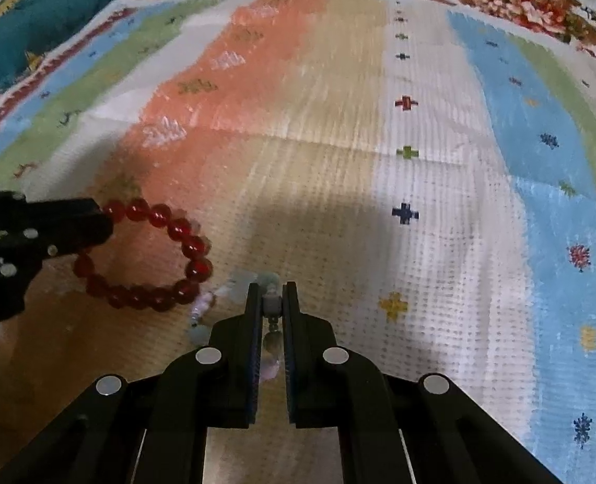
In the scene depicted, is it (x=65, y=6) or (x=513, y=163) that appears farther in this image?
(x=65, y=6)

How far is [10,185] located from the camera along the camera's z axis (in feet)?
0.69

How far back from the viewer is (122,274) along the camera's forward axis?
0.17 metres

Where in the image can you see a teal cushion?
[33,17]

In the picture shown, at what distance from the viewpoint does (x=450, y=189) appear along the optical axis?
0.19 m

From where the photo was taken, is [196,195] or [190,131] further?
[190,131]

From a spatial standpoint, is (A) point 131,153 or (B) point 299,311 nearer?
(B) point 299,311

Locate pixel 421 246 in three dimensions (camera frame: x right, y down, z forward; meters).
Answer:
(0.069, 0.003, 0.172)

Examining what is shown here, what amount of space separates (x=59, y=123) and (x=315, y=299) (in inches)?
12.73

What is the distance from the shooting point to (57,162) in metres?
0.22

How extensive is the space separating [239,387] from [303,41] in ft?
1.19

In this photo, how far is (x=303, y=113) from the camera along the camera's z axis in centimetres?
24.0

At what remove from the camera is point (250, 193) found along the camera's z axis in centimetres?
19.9

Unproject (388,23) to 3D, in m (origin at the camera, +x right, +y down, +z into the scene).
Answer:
(0.129, -0.292, 0.350)

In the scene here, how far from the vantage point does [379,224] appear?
0.18 meters

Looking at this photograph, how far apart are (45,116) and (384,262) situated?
0.40 m

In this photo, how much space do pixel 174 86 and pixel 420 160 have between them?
0.784 feet

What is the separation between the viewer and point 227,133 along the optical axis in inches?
9.10
